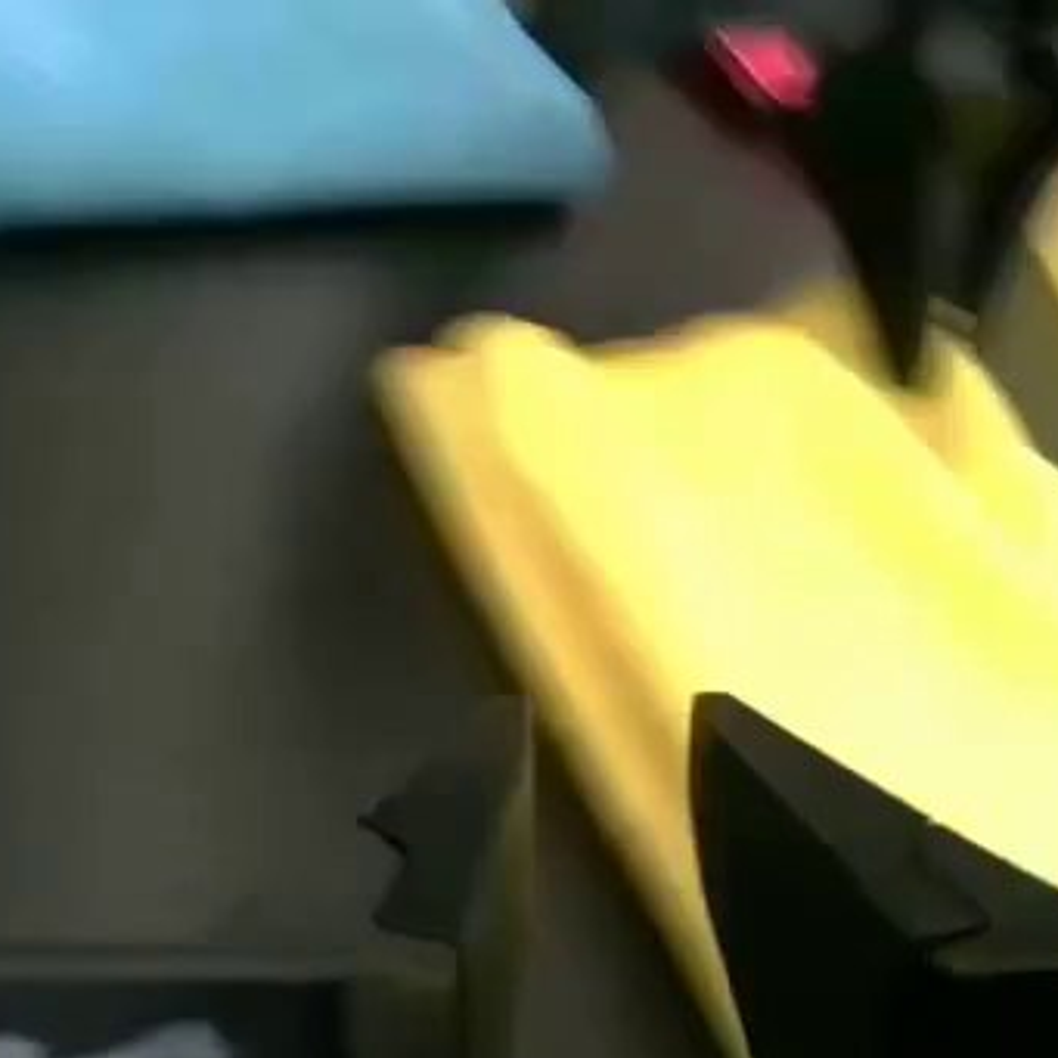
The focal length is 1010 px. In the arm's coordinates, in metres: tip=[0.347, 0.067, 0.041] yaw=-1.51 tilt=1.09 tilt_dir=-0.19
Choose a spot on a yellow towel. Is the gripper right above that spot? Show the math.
Yellow towel: at (786, 538)
Going straight down, the gripper lands at: (418, 900)
Error right in the picture ≈ 0.067 m
Error up in the picture ≈ 0.080 m
Picture right, in the arm's axes = (cos(yaw), sin(yaw)) = (cos(-1.51), sin(-1.51)) = (0.061, -0.998)
Picture up, in the arm's axes = (-sin(yaw), cos(yaw)) = (0.998, 0.061)
Move = error right × picture right + error up × picture up = 0.067 × (0.061, -0.998) + 0.080 × (0.998, 0.061) = (0.084, -0.062) m
New position = tip + move = (0.347, 0.067) + (0.084, -0.062) = (0.431, 0.005) m
Length of the move = √(0.084² + (-0.062)²) = 0.104 m
Lined up (within 0.02 m)? 0.104 ≥ 0.02, so no
